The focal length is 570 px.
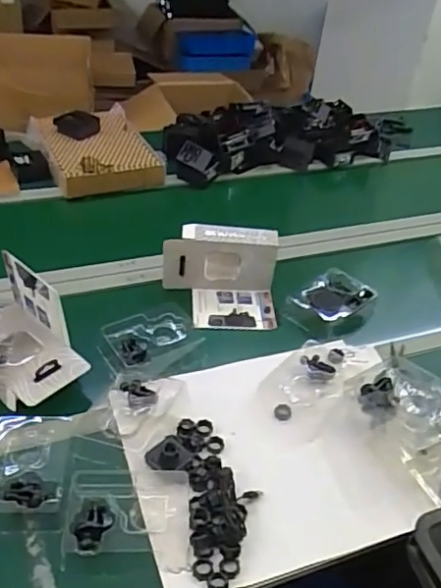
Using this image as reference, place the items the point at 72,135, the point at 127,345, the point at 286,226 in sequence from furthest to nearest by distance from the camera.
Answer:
the point at 286,226 → the point at 72,135 → the point at 127,345

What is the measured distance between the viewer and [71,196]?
1.427 m

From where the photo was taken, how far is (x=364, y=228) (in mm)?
1390

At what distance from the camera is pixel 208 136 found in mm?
1563

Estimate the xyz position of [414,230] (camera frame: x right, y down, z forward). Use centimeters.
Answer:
(47.7, -15.6, 140.7)

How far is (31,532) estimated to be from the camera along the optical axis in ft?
2.375

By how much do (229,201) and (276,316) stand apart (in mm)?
589

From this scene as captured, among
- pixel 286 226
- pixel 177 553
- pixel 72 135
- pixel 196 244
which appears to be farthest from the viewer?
pixel 286 226

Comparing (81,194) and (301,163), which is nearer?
(81,194)

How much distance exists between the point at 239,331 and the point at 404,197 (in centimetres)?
105.6

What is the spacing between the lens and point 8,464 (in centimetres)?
78.3

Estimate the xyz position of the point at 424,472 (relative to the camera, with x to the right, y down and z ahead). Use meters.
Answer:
(0.297, 0.260, 0.811)

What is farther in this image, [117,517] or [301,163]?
[301,163]

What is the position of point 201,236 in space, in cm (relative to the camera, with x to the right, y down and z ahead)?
(-3.6, -11.2, 111.4)

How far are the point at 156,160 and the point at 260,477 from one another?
92.8 centimetres

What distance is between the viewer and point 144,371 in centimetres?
92.1

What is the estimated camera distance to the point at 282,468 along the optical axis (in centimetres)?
83.4

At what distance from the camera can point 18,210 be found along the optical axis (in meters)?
1.401

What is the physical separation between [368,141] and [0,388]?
1.274m

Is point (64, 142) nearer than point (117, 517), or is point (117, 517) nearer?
point (117, 517)

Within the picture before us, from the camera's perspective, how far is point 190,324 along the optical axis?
40.22 inches

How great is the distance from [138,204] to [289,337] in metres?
0.626

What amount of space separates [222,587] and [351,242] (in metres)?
0.885
